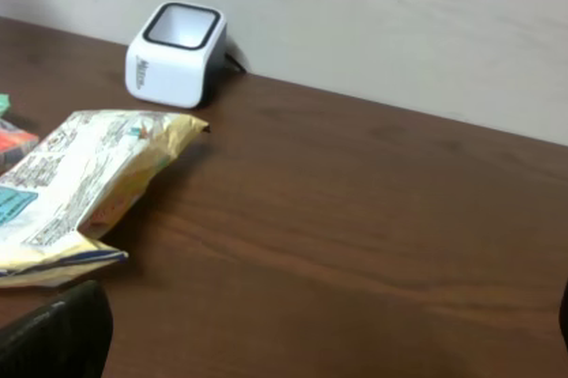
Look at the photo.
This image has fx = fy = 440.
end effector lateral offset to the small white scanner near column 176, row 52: 17 centimetres to the left.
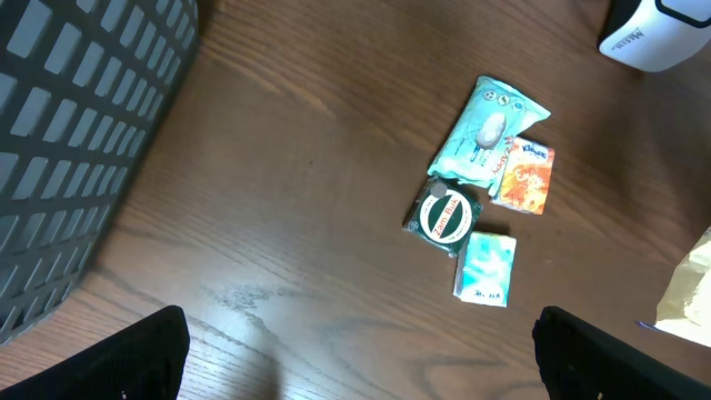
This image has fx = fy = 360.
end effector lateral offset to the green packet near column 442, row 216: 9 centimetres to the right.
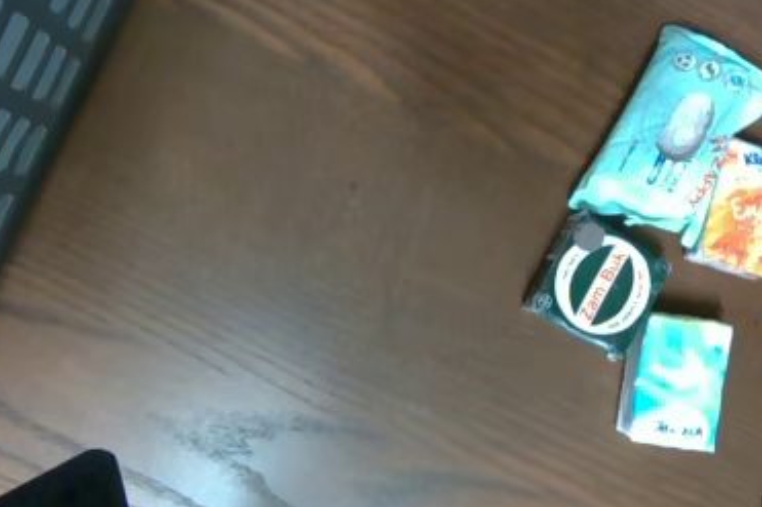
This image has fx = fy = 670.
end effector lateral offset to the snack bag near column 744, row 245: 17 centimetres to the right.
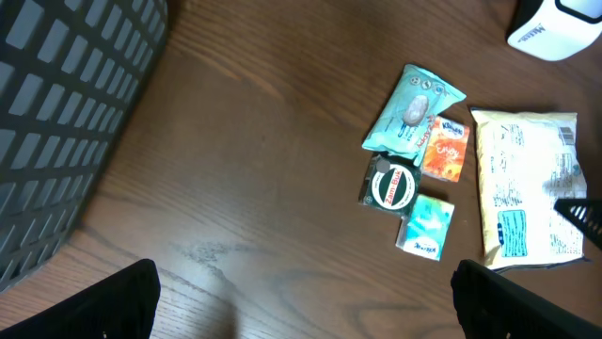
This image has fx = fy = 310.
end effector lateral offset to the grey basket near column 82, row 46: 15 centimetres to the left.
